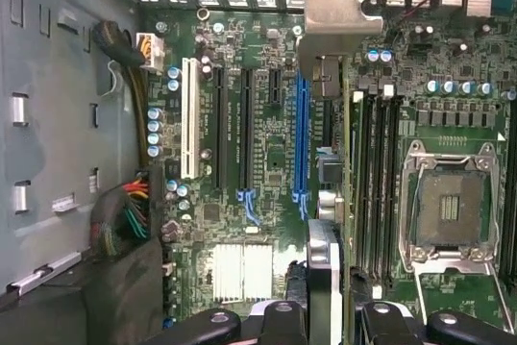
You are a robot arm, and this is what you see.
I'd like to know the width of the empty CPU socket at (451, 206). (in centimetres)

Around 7.4 cm

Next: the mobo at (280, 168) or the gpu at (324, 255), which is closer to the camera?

The gpu

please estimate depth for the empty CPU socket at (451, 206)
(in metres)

Around 0.292 m

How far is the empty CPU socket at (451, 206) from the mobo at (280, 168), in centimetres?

Around 13.5 cm

